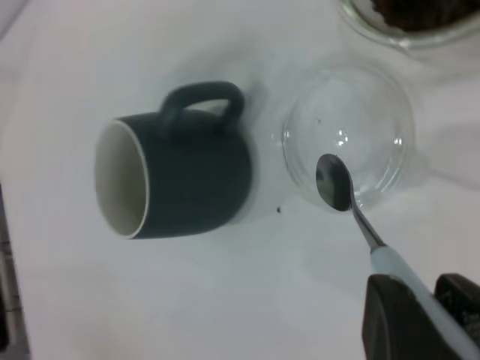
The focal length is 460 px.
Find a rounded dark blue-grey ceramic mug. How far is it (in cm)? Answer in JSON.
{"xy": [174, 165], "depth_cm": 28.9}
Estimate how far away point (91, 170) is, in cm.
53.9
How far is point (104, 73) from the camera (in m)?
0.489
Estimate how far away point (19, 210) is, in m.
0.760
